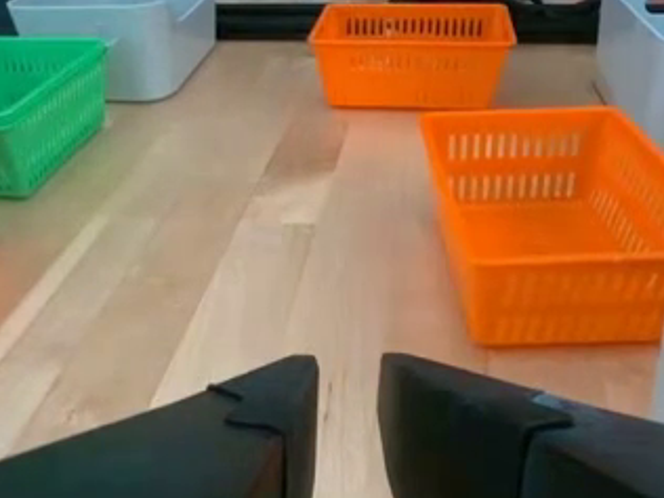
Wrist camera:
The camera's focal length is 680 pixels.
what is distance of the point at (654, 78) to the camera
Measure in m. 0.464 m
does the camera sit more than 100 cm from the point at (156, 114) No
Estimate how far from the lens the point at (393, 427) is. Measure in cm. 9.4 cm
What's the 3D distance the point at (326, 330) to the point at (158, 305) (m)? 0.092 m
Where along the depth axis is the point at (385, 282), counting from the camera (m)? 0.383 m
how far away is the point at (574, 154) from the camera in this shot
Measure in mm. 431 mm
